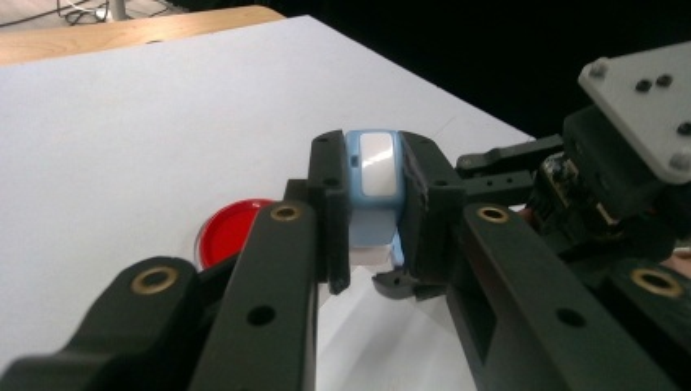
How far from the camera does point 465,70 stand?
2.208ft

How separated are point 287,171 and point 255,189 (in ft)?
0.119

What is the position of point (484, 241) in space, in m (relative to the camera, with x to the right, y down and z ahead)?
(0.028, 0.009, 0.069)

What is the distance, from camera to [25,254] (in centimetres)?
18.9

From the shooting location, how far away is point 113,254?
202mm

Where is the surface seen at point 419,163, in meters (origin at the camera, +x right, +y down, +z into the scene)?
(0.020, -0.008, 0.093)

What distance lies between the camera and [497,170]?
0.183m

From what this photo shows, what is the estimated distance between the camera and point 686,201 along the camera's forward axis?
12.7cm

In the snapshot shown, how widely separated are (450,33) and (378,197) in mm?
650

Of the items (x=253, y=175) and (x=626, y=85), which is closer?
(x=626, y=85)

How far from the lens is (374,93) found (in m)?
0.453

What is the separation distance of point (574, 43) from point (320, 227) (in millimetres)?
670

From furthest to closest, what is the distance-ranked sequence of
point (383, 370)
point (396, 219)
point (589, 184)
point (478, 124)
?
point (478, 124), point (383, 370), point (589, 184), point (396, 219)

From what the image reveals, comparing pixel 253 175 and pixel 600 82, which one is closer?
pixel 600 82

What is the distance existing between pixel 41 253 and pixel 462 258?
8.77 inches

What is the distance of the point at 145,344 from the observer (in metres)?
0.048

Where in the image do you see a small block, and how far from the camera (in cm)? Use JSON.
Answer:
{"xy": [372, 163], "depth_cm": 10.3}

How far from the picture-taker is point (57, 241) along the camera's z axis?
0.198m
